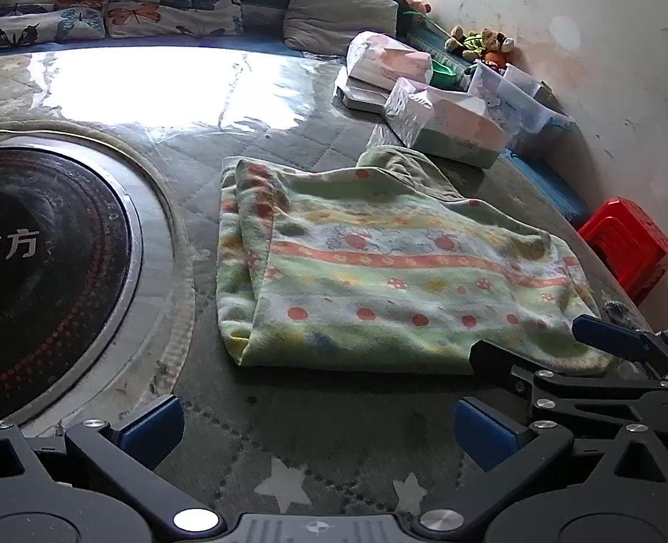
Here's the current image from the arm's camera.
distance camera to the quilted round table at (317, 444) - 7.0 in.
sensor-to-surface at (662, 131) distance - 47.8 in.
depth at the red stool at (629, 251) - 45.4 in.
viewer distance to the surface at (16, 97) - 11.2 in.
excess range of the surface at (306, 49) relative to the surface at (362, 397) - 59.0 in.
